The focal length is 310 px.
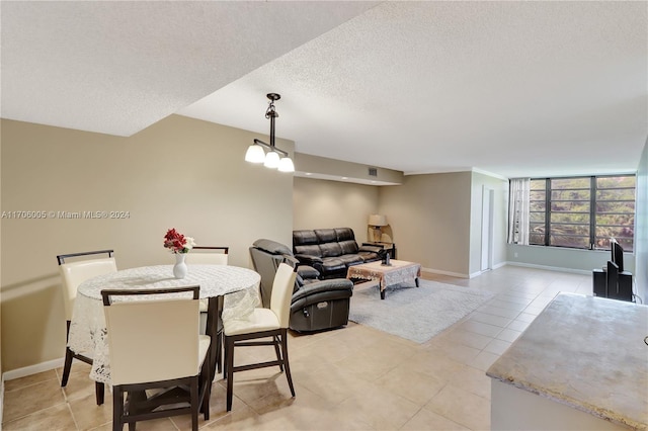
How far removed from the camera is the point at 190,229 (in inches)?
135

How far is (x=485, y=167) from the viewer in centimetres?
664

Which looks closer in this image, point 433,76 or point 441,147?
point 433,76

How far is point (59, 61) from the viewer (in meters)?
1.53

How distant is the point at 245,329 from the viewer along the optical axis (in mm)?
2244

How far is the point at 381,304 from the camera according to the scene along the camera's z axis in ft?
15.4

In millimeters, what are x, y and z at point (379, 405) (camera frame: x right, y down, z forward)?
(405, 1392, 2254)

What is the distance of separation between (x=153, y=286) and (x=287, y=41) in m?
1.81

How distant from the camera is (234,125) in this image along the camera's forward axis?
146 inches

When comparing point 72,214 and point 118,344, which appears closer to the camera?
point 118,344

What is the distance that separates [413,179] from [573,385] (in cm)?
713

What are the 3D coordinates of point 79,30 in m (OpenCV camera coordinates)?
(-1.01, -0.76, 1.27)

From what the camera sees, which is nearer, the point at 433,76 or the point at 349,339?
the point at 433,76

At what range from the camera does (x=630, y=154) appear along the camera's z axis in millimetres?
4887

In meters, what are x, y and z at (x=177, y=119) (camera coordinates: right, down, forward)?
(-1.58, -1.03, 3.32)

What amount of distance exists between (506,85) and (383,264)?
3.66 m

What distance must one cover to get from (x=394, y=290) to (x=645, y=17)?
15.1 ft

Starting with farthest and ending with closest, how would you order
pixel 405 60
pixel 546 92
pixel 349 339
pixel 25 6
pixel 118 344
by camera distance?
pixel 349 339, pixel 546 92, pixel 405 60, pixel 118 344, pixel 25 6

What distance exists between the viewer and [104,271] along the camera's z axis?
2.66m

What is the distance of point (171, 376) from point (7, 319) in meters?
1.89

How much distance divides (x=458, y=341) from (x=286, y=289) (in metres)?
2.23

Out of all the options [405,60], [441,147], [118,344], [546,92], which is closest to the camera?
[118,344]

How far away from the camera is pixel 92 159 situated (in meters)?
2.85
